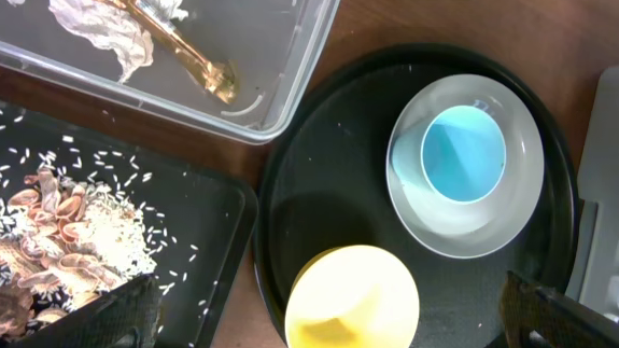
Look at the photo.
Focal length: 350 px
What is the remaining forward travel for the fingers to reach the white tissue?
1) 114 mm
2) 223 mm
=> 2) 223 mm
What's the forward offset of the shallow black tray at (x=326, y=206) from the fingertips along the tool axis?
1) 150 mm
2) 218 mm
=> 2) 218 mm
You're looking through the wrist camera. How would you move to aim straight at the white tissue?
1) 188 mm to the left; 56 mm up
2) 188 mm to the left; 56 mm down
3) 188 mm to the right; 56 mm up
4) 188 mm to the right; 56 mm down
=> 1) 188 mm to the left; 56 mm up
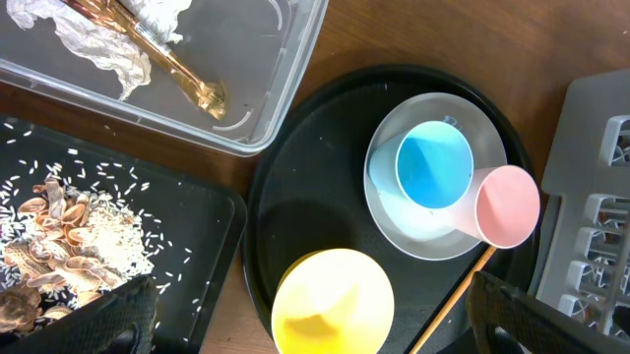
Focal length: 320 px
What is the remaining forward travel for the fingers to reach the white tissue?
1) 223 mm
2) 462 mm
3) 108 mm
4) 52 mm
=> 1) 223 mm
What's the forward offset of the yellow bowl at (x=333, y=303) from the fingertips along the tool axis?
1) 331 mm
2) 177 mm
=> 2) 177 mm
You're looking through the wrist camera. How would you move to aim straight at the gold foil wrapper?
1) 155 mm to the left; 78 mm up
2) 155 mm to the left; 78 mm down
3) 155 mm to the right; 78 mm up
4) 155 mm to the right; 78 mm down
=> 1) 155 mm to the left; 78 mm up
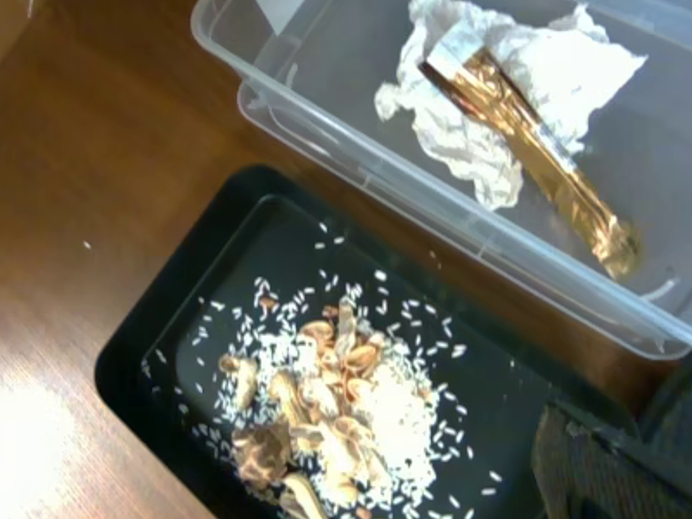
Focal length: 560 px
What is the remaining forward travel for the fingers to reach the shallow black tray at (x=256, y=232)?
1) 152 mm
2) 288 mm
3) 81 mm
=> 2) 288 mm
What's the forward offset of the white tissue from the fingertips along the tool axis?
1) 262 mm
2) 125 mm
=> 1) 262 mm
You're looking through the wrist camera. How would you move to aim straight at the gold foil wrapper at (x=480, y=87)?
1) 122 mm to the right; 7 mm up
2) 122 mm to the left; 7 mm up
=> 1) 122 mm to the right; 7 mm up
